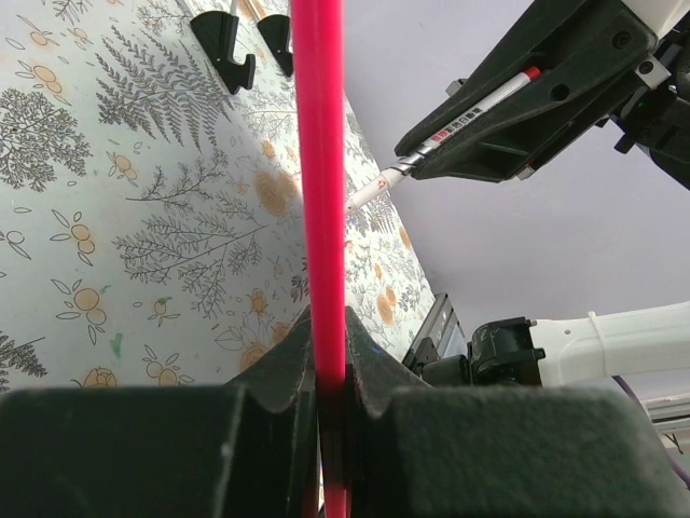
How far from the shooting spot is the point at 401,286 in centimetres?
61.5

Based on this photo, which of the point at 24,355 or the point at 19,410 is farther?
the point at 24,355

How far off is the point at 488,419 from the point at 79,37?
329 millimetres

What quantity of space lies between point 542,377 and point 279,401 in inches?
17.65

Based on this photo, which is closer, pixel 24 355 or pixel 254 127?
pixel 24 355

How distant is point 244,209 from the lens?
0.351m

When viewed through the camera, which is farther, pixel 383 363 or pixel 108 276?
pixel 108 276

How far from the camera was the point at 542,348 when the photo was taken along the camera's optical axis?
0.447m

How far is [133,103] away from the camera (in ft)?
0.937

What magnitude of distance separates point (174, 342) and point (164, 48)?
23.9cm

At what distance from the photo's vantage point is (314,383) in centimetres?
9.0

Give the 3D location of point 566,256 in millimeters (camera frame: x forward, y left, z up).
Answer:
(711, -390, 11)

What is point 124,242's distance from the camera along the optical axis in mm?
241

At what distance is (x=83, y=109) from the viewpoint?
0.816 feet

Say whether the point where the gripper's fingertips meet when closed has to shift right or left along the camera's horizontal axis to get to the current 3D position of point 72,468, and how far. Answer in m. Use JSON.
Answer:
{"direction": "left", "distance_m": 0.017}

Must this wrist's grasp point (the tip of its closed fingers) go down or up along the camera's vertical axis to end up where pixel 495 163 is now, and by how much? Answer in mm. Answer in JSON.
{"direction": "up", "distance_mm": 77}

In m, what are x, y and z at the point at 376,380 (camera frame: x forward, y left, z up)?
(0.083, -0.008, -0.023)

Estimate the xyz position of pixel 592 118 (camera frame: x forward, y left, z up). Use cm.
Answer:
(23.4, -14.3, 8.1)

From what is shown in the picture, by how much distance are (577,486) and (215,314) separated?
271 millimetres

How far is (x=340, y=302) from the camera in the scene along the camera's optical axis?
78 millimetres

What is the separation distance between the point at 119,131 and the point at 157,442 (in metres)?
0.284

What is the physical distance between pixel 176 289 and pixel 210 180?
104mm

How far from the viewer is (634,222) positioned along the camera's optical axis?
662mm

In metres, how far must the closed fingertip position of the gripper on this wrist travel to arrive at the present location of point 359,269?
0.362

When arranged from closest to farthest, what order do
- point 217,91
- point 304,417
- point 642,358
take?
point 304,417 → point 217,91 → point 642,358

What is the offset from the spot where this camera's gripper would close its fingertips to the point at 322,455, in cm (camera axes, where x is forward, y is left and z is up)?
(-5.2, 0.2, -2.6)

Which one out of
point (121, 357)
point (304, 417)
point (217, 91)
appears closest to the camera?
point (304, 417)
